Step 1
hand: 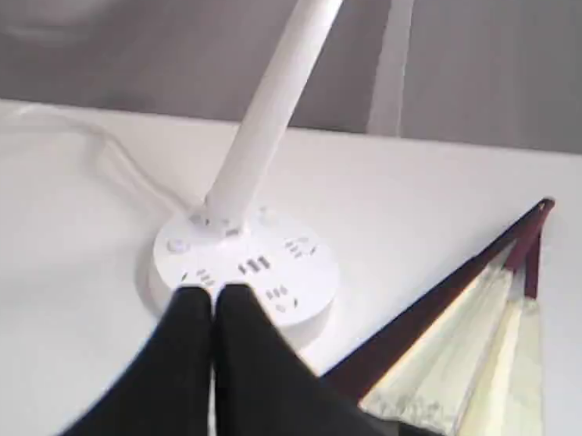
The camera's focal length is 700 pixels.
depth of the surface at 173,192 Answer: 65 cm.
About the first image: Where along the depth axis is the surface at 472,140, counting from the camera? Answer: 166 cm.
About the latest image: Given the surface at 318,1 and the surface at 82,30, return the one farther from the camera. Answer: The surface at 82,30.
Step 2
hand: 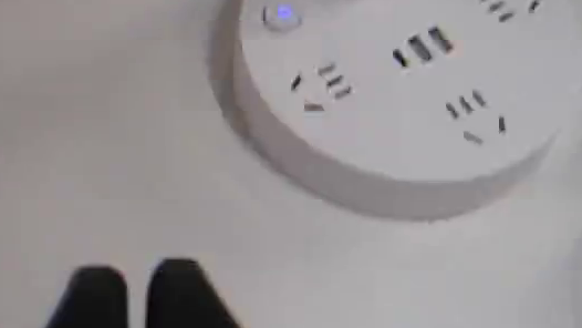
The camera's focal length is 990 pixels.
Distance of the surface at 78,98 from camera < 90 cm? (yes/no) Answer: Yes.
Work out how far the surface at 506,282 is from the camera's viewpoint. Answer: 43 cm.
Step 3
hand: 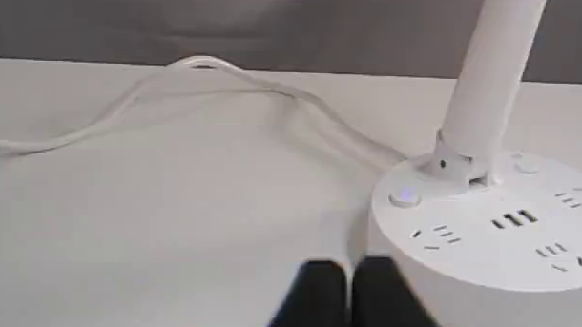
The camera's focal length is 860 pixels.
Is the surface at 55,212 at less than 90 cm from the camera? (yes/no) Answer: Yes.
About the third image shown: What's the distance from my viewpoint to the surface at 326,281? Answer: 11 cm.
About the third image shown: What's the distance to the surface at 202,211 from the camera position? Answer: 53 cm.
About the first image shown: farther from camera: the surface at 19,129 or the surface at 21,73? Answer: The surface at 21,73.
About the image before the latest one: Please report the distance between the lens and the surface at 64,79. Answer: 45 cm.
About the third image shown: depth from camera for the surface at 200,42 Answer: 156 cm.
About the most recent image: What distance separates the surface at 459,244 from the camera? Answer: 45 cm.
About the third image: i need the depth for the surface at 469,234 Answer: 46 cm.
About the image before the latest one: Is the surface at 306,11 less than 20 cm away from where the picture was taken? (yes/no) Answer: No.
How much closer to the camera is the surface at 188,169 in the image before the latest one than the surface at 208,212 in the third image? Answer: 9 cm.
